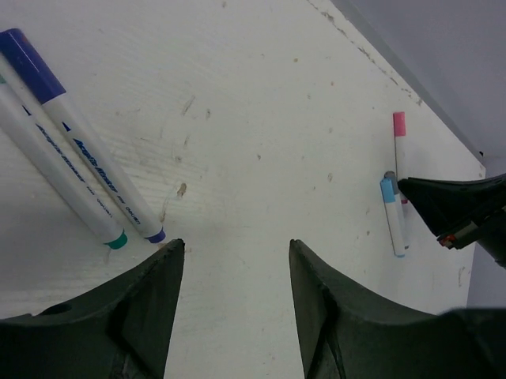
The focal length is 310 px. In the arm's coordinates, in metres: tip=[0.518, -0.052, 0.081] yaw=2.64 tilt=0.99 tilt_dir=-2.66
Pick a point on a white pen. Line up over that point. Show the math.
White pen: pixel (16, 47)
Spot straight below the gripper: (176, 223)
Error right in the image: about -0.080 m
Error up in the image: about 0.086 m
Image right, in the arm's axes = (cos(yaw), sin(yaw)) = (cos(2.64), sin(2.64)) = (-0.877, 0.481)
Image up, in the arm's axes = (-sin(yaw), cos(yaw)) = (-0.481, -0.877)
Move = error right * image right + error up * image up = -0.080 * (-0.877, 0.481) + 0.086 * (-0.481, -0.877) = (0.029, -0.114) m
New position = tip + move = (0.518, -0.052) + (0.029, -0.114) = (0.547, -0.166) m
Distance to move = sqrt(0.029^2 + (-0.114)^2) = 0.118 m
Lined up already (within 0.02 m)? 0.118 >= 0.02, so no
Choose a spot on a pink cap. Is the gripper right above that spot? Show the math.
Pink cap: pixel (399, 122)
Spot straight below the gripper: (176, 223)
Error right in the image: about 0.305 m
Error up in the image: about 0.097 m
Image right, in the arm's axes = (cos(yaw), sin(yaw)) = (cos(2.64), sin(2.64)) = (-0.877, 0.481)
Image up, in the arm's axes = (-sin(yaw), cos(yaw)) = (-0.481, -0.877)
Move = error right * image right + error up * image up = 0.305 * (-0.877, 0.481) + 0.097 * (-0.481, -0.877) = (-0.314, 0.062) m
New position = tip + move = (0.518, -0.052) + (-0.314, 0.062) = (0.204, 0.010) m
Distance to move = sqrt((-0.314)^2 + 0.062^2) = 0.320 m
Lined up (within 0.02 m)? 0.320 >= 0.02, so no
